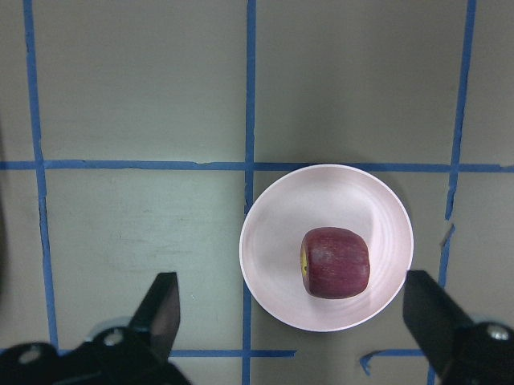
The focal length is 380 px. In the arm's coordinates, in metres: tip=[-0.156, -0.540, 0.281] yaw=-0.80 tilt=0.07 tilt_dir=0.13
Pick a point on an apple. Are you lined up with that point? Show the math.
Apple: at (334, 257)
Going straight down, the gripper lands at: (269, 191)
Offset right in the picture ≈ 0.062 m
Offset up in the picture ≈ -0.059 m
Picture right, in the arm's axes = (cos(yaw), sin(yaw)) = (cos(-0.80), sin(-0.80)) = (0.697, -0.717)
Picture up, in the arm's axes = (-sin(yaw), cos(yaw)) = (0.717, 0.697)
Move = offset right * picture right + offset up * picture up = 0.062 * (0.697, -0.717) + (-0.059) * (0.717, 0.697) = (0.001, -0.086) m
Target = tip + move = (-0.156, -0.540) + (0.001, -0.086) = (-0.155, -0.626) m
Distance to move = sqrt(0.001^2 + (-0.086)^2) = 0.086 m
Lined up (within 0.02 m)? 0.086 >= 0.02, so no
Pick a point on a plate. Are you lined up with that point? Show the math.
Plate: at (322, 196)
Going straight down, the gripper lands at: (269, 191)
Offset right in the picture ≈ 0.062 m
Offset up in the picture ≈ -0.009 m
Picture right, in the arm's axes = (cos(yaw), sin(yaw)) = (cos(-0.80), sin(-0.80)) = (0.697, -0.717)
Picture up, in the arm's axes = (-sin(yaw), cos(yaw)) = (0.717, 0.697)
Move = offset right * picture right + offset up * picture up = 0.062 * (0.697, -0.717) + (-0.009) * (0.717, 0.697) = (0.037, -0.051) m
Target = tip + move = (-0.156, -0.540) + (0.037, -0.051) = (-0.119, -0.591) m
Distance to move = sqrt(0.037^2 + (-0.051)^2) = 0.063 m
Lined up (within 0.02 m)? 0.063 >= 0.02, so no
